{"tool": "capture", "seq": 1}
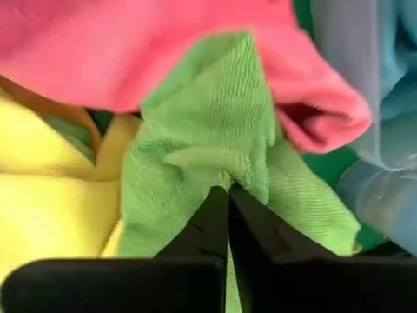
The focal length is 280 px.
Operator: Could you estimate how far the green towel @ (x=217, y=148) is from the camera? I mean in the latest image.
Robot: 124 millimeters
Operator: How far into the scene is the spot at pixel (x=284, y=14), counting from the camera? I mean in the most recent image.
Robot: 176 millimeters
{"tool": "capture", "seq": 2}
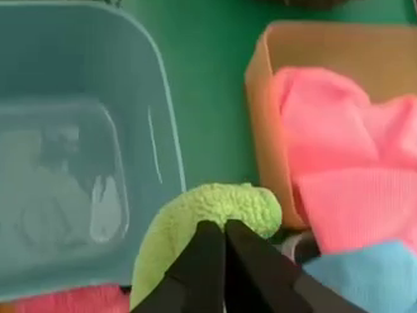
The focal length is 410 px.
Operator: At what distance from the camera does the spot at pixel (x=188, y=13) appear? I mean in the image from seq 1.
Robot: 150 millimeters
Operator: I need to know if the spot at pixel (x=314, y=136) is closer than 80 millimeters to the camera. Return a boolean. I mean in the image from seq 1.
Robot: false
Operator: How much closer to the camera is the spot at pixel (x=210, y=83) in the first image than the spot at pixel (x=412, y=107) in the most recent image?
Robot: 288 millimeters
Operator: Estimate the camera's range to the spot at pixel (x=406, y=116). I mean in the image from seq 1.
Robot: 247 millimeters
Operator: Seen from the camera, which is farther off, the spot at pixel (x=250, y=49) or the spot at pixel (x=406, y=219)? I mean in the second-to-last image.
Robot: the spot at pixel (x=406, y=219)
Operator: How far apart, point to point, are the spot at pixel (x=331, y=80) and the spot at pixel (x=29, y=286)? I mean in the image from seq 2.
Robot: 329 millimeters
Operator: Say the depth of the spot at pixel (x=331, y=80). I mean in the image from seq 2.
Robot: 418 millimeters
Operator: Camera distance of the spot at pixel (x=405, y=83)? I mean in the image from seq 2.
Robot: 490 millimeters
